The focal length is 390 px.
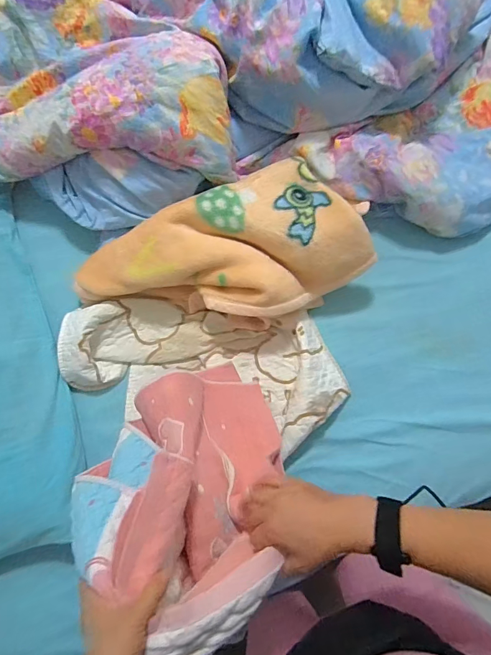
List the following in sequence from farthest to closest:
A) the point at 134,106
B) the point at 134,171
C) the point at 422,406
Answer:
the point at 422,406 → the point at 134,171 → the point at 134,106

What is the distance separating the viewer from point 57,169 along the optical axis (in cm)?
73.2

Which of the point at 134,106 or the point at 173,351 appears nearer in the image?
the point at 134,106

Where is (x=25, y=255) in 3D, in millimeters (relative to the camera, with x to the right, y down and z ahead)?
(-437, -144, 762)

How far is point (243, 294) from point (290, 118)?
1.121 feet

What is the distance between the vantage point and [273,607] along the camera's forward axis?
0.705m

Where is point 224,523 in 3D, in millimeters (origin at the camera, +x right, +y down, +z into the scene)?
(-31, 283, 574)

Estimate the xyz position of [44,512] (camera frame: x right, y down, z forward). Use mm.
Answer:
(-338, 309, 660)

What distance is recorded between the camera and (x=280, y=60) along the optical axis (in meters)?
0.645

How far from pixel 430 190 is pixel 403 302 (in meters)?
0.221

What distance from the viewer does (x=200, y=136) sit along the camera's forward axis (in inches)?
25.66

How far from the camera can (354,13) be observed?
0.675 meters

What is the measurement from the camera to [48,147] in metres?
0.675

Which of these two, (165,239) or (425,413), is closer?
(165,239)

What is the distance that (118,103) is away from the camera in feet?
2.067

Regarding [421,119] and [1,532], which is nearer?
[1,532]

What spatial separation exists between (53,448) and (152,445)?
0.829 ft

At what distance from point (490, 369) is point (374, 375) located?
0.839 feet

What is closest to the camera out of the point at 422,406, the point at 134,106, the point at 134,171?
the point at 134,106

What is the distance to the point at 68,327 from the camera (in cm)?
73.1

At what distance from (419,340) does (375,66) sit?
52.2cm

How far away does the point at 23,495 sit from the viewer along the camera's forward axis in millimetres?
656

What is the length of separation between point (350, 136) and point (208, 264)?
38.0 cm
